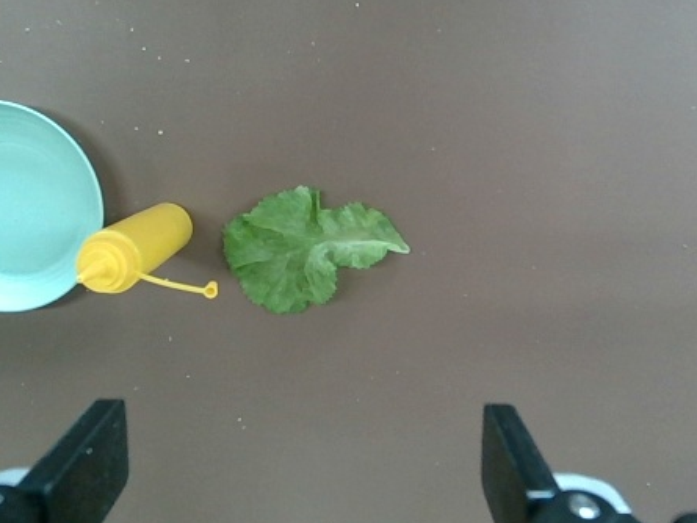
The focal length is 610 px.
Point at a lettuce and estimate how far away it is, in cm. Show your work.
Position in the image: (288, 248)
Edge pixels: (241, 283), (365, 207)
Apparent size = √((365 − 241)² + (283 − 207)²) = 145 px
True size ≈ 13.8 cm
Distance from the camera = focal length × true size ÷ apparent size = 610 × 13.8 ÷ 145 = 58.1 cm
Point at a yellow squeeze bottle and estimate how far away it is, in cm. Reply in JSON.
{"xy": [118, 257], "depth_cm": 42.8}
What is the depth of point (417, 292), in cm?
58.3
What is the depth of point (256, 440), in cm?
61.1
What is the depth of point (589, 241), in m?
0.572
